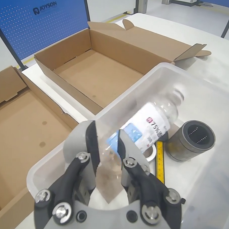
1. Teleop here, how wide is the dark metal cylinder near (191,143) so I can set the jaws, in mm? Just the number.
51
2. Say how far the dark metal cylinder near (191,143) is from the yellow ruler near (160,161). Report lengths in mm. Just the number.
71
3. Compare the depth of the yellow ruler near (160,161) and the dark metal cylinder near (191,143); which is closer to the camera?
dark metal cylinder
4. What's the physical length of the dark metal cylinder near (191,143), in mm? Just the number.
82
